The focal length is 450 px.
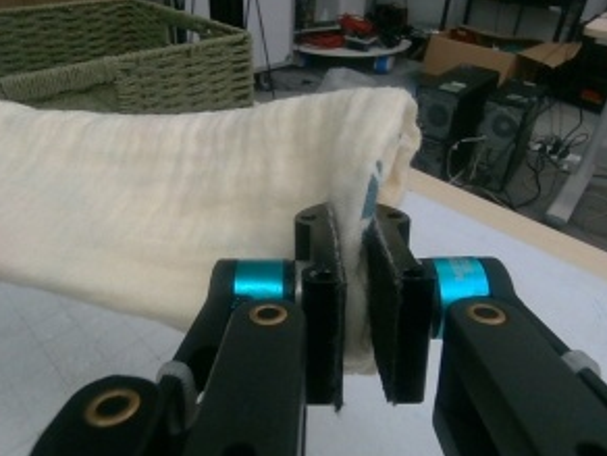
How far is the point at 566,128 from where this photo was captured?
7.483 feet

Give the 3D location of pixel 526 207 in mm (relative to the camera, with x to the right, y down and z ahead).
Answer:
(830, -77, 1676)

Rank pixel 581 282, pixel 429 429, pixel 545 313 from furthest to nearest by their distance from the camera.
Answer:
1. pixel 581 282
2. pixel 545 313
3. pixel 429 429

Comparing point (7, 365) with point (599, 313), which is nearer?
point (7, 365)

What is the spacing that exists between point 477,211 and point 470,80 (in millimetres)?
1426

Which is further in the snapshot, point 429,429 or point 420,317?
point 429,429

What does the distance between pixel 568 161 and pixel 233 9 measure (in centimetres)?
151.1

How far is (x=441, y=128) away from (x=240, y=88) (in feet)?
4.303

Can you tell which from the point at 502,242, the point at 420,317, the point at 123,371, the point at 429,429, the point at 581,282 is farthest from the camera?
the point at 502,242

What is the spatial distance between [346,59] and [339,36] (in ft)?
0.544

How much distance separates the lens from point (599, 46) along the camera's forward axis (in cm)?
231.8

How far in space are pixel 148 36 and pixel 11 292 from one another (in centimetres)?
40.6

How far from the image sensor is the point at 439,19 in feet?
10.391

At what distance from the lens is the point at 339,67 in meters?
2.996

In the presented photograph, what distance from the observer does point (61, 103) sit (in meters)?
0.362

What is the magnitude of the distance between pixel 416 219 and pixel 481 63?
2349 millimetres

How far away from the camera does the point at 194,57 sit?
42.4 centimetres

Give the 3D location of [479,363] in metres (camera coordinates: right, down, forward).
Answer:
(0.024, 0.018, 0.060)

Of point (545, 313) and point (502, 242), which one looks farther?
point (502, 242)

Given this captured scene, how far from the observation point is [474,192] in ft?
5.546

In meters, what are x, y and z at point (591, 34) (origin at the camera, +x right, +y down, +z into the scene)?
(0.745, -0.500, 1.162)

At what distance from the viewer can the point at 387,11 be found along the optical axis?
10.278 ft

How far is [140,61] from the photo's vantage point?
0.388 m
